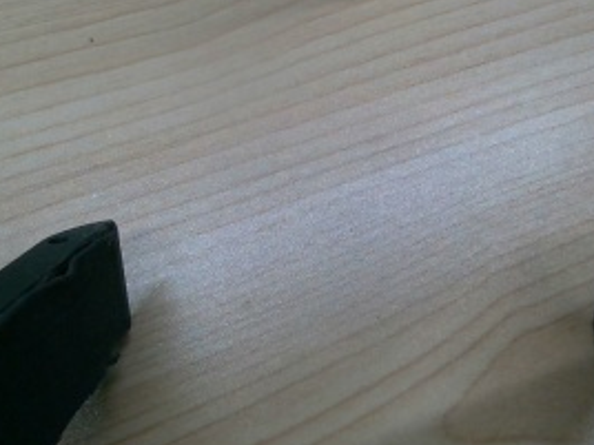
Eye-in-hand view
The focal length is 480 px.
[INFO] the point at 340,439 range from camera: 3.5 inches
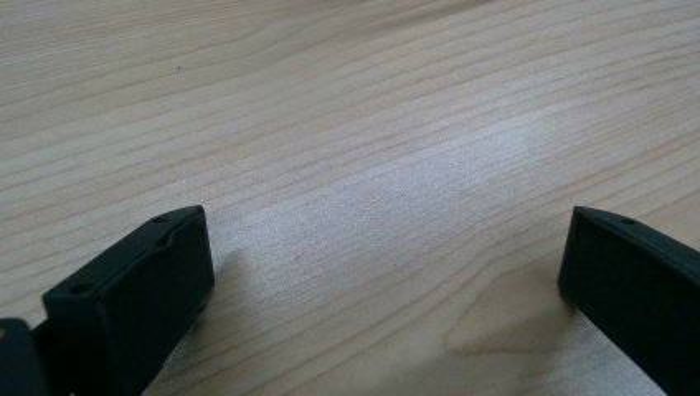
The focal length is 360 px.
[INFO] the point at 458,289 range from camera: 3.8 inches
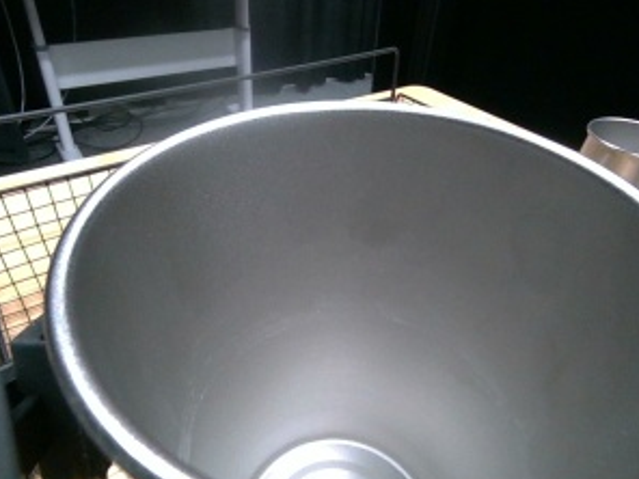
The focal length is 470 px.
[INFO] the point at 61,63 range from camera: 61.2 inches
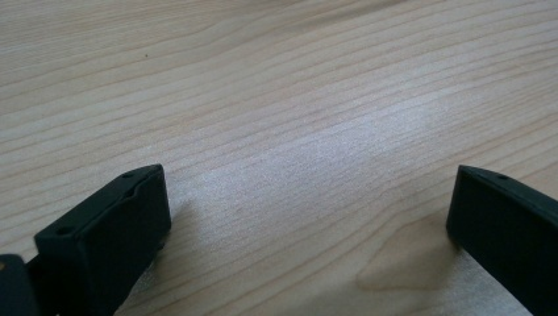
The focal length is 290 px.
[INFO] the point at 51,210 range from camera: 3.9 inches
